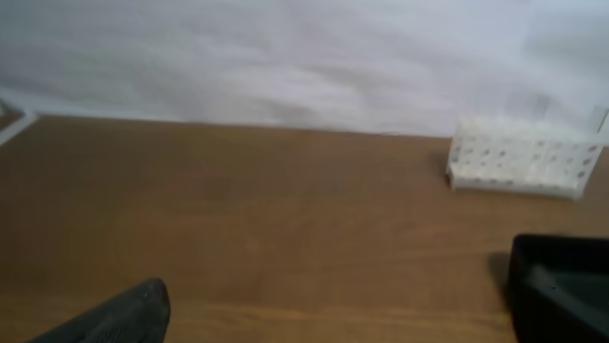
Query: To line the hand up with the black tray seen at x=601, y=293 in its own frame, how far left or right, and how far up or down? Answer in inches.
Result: Right: 9.6 inches and down: 7.0 inches.
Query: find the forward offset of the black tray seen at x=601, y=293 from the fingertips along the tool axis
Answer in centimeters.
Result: 18.2 centimeters.
